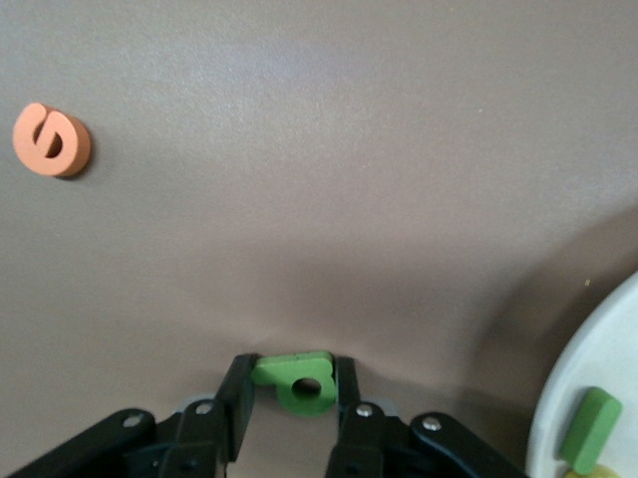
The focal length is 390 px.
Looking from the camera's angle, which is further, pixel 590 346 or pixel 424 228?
pixel 424 228

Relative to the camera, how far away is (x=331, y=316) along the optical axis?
15.5 centimetres

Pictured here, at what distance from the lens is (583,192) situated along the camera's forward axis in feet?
0.468

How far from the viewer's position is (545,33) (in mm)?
138

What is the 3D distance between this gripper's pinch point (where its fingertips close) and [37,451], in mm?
121

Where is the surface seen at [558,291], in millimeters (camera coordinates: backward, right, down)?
(-147, 91, 20)

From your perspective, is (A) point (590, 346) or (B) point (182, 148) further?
(B) point (182, 148)

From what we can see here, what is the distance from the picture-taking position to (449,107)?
0.469ft

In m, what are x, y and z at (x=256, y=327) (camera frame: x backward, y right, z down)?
(-0.158, -0.026, 0.035)

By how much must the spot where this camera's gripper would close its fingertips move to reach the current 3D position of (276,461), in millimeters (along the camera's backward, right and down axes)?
(0, -8, 35)

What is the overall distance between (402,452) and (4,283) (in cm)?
17.1

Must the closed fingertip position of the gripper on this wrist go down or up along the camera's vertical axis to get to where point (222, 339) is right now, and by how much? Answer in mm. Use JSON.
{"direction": "up", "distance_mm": 19}

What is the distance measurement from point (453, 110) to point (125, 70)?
0.415 ft

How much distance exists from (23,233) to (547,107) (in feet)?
0.699

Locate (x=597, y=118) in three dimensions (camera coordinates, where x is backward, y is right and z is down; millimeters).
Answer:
(-140, 101, -45)

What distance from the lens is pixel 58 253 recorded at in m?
0.159

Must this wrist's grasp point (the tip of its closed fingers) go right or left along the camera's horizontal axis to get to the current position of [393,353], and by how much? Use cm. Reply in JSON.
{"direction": "right", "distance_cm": 4.0}

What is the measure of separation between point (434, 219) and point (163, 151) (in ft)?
0.357

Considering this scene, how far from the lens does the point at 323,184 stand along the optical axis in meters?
0.149

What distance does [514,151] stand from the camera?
143mm

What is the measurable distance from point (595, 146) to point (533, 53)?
0.135 ft

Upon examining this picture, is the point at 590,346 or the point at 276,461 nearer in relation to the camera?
the point at 590,346

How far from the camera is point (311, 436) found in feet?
0.531

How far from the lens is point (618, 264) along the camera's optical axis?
144mm

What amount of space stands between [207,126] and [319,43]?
5.3 cm
